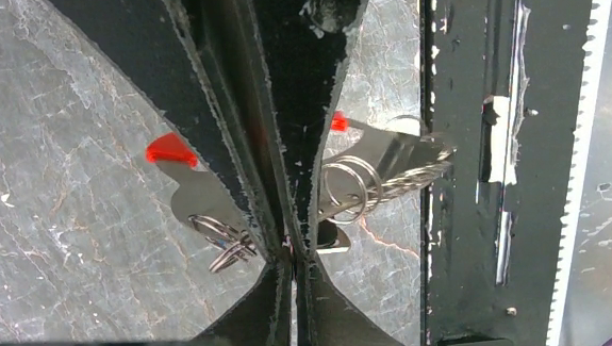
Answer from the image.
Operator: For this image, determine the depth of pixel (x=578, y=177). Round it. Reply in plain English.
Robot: Close to 0.38 meters.
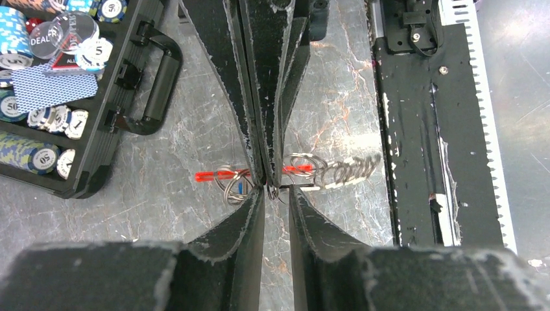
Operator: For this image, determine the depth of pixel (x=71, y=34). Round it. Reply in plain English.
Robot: Close to 0.35 meters.
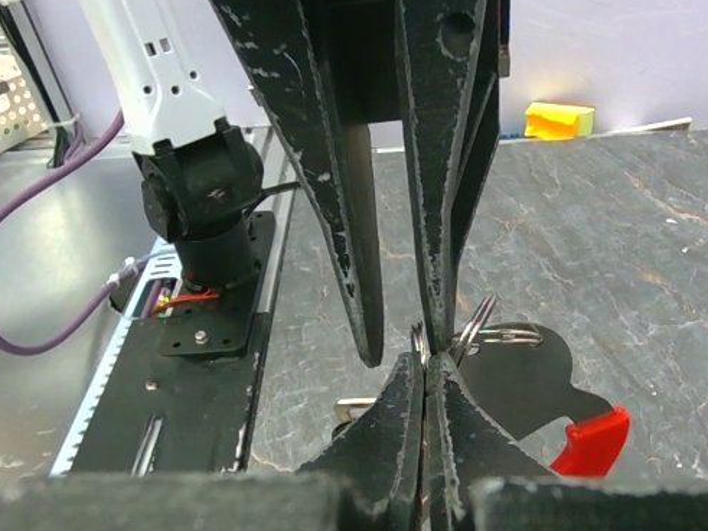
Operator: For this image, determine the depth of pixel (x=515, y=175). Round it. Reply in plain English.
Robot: Close to 0.68 meters.
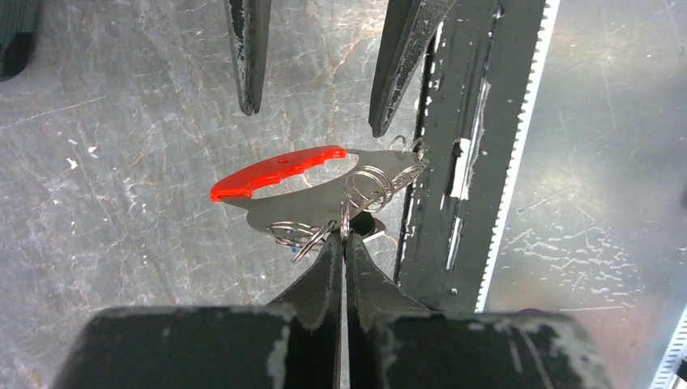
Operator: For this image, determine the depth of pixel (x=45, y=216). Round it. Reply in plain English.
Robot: Close to 0.36 meters.
